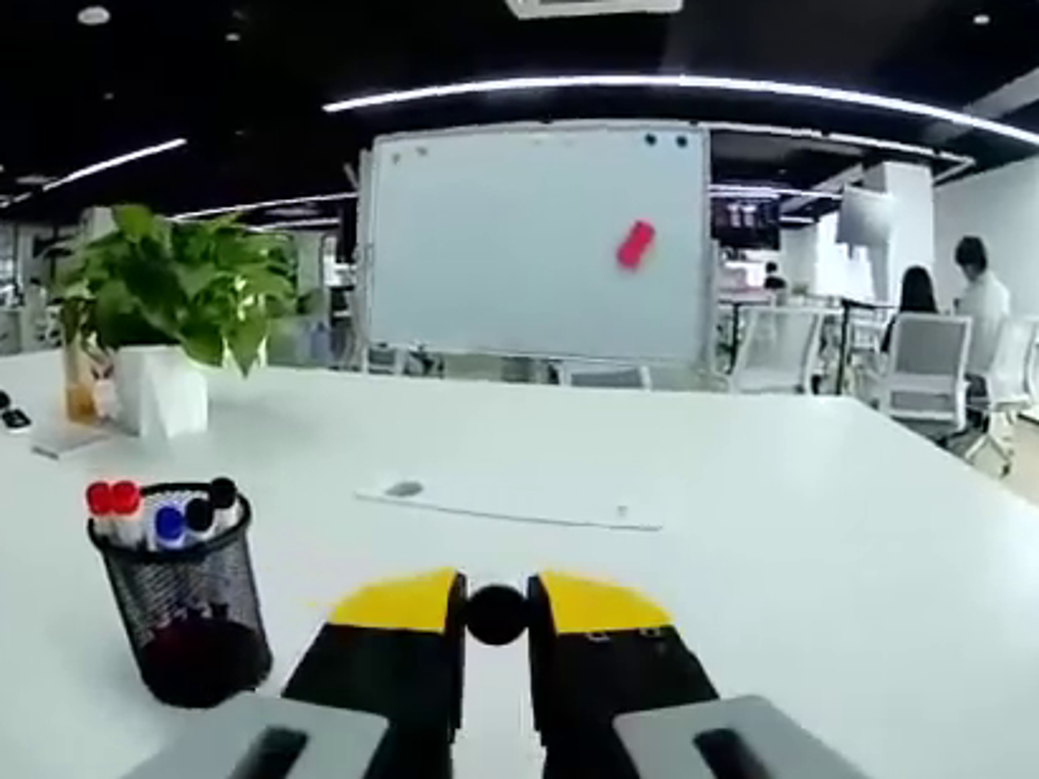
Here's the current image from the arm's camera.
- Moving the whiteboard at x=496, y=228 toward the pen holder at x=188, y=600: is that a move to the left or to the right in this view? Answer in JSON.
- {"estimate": "left"}
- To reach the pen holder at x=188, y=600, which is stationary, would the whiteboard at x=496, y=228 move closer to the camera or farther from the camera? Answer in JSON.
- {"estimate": "closer"}
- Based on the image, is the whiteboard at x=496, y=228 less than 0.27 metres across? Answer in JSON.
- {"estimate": false}
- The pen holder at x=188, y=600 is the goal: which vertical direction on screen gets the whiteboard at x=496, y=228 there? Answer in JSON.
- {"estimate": "down"}
